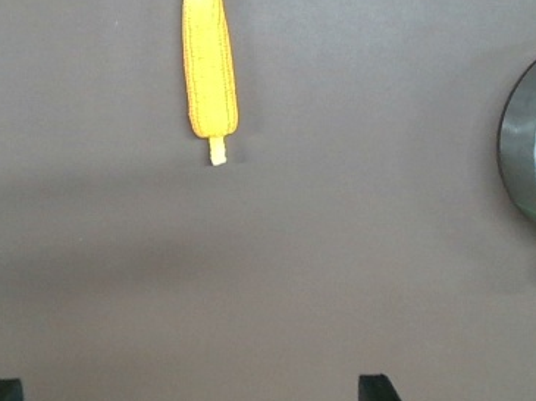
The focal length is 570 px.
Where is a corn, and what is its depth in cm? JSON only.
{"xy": [206, 43], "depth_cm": 56.2}
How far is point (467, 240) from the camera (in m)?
0.629
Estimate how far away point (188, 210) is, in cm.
63.1
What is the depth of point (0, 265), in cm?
64.6
